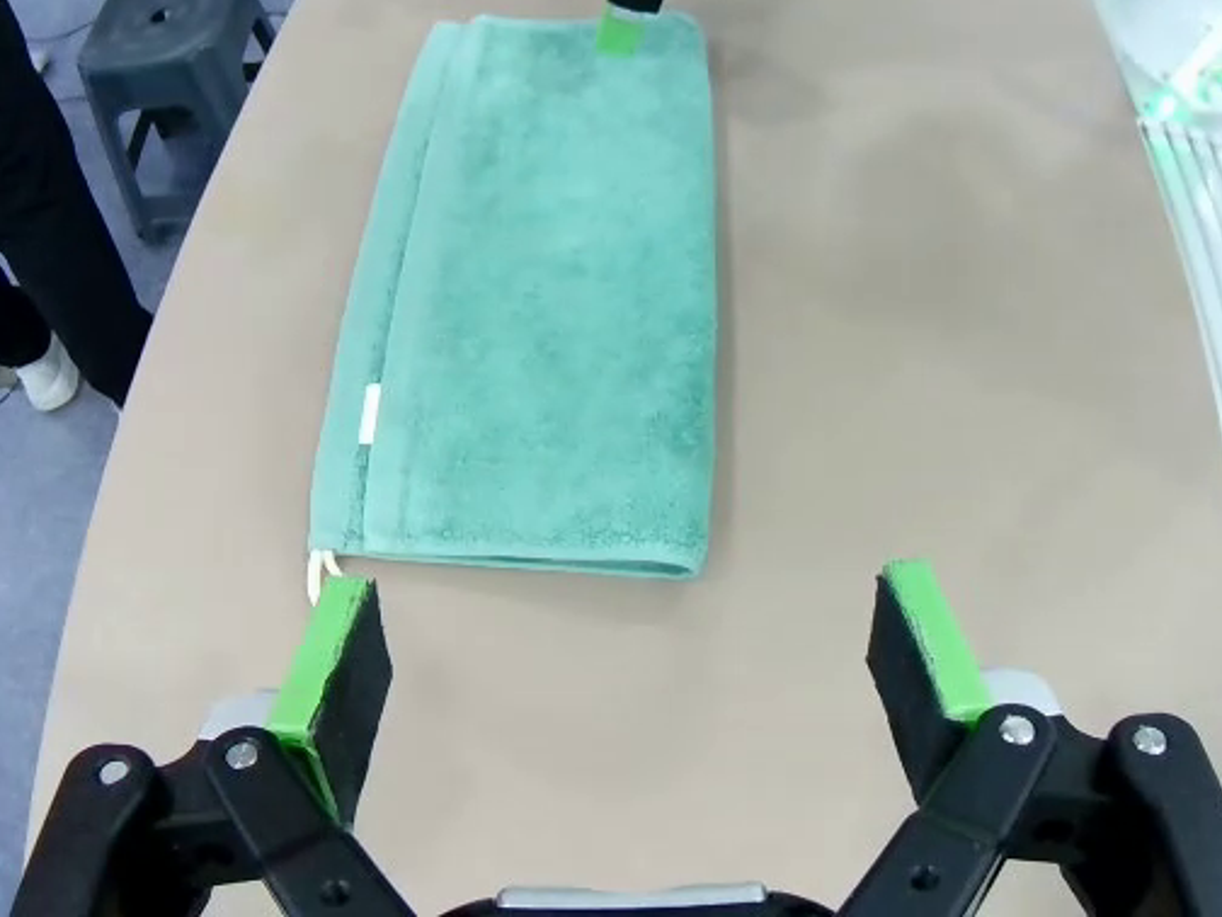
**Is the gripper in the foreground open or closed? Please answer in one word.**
Open

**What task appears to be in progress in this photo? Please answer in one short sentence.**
A towel appears to be being folded on a table by a robot or with hand-held grippers.

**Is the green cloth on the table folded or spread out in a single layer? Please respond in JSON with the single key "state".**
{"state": "folded"}

**Does a 10 cm opening suffice to grasp the towel at (546, 299) across its width? Write 1 for yes and 0 for no.**
0

**Which is farther out, the towel at (546, 299) or the stool at (183, 23)?**
the stool

